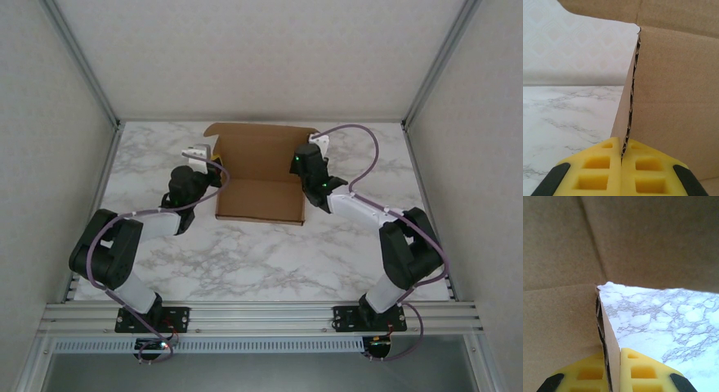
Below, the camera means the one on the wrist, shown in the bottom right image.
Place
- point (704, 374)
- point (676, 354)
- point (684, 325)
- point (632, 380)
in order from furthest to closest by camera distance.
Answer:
point (684, 325) → point (676, 354) → point (704, 374) → point (632, 380)

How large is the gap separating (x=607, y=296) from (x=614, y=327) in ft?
0.244

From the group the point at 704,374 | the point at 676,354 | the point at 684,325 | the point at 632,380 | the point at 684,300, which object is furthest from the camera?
the point at 684,300

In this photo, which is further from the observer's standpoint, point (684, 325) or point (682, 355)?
point (684, 325)

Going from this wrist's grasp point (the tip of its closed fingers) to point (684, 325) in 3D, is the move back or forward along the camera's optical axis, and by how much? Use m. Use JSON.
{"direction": "forward", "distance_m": 0.185}

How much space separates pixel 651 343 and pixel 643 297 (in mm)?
94

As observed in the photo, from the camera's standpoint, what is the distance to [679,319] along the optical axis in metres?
0.285

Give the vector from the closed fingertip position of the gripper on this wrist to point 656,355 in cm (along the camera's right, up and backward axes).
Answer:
(5.7, -6.0, -16.2)

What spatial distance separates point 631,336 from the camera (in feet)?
0.919

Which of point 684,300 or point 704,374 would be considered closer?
point 704,374

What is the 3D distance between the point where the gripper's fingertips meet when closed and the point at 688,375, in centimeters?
18.8

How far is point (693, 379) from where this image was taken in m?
0.226

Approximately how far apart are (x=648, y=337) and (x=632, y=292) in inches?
4.07

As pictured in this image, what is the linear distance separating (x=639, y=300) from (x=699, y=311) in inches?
4.39

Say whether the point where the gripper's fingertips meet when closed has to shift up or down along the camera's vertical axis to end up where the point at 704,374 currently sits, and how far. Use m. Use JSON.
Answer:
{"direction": "down", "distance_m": 0.077}

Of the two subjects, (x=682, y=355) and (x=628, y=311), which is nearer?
(x=682, y=355)

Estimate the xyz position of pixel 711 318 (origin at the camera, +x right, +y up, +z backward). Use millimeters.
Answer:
(154, -42, -277)

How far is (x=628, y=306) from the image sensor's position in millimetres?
320

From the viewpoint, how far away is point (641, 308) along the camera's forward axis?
1.022 ft

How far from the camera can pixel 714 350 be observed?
246 mm

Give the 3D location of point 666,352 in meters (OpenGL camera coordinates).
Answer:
(0.073, -0.092, -0.255)

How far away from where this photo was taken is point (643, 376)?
0.072m

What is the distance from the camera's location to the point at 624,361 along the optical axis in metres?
0.076

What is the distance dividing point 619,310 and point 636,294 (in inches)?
1.98

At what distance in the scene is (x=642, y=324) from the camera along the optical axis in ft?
0.957

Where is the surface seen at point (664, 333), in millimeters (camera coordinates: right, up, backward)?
(73, -67, -275)
